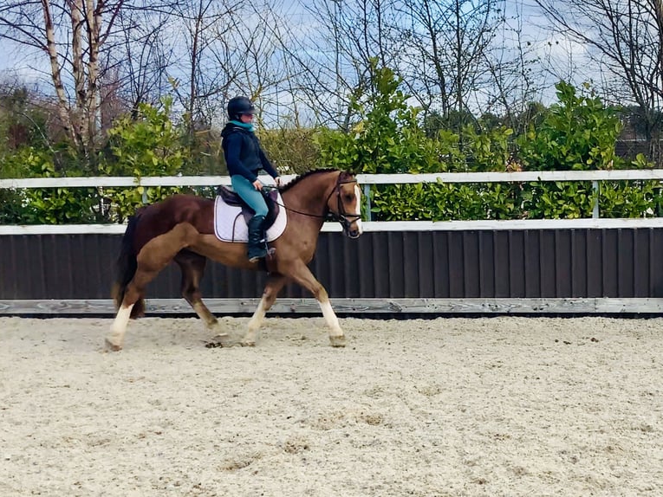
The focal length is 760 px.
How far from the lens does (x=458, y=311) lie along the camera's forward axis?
7884 millimetres

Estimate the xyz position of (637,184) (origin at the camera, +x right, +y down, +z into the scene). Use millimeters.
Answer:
(3156, -657, 7807)

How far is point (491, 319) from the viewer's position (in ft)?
25.4

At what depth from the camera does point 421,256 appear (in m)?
7.93

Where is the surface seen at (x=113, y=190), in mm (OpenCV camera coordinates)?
(-2460, -649, 8522)

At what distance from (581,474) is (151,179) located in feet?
19.5

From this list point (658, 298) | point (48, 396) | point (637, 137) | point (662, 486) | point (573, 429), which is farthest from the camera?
point (637, 137)

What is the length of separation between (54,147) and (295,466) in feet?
21.8

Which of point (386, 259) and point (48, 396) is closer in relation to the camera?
point (48, 396)

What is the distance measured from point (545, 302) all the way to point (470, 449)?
4139 mm

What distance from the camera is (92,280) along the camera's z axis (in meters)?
8.43

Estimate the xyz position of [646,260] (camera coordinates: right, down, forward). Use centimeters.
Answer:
(318, 12, 764)

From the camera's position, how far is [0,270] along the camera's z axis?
8.59 m

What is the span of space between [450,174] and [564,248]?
4.56ft

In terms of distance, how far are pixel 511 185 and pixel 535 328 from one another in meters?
1.57

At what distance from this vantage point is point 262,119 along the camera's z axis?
12132mm

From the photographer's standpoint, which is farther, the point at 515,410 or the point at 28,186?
the point at 28,186

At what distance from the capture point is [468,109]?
456 inches

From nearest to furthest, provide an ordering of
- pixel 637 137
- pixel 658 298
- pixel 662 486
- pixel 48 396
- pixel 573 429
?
pixel 662 486 → pixel 573 429 → pixel 48 396 → pixel 658 298 → pixel 637 137

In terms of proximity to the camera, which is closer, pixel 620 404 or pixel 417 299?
pixel 620 404

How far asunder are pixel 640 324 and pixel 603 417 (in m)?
3.33

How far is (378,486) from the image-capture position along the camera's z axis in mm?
3485

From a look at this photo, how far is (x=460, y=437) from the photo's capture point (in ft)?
13.5
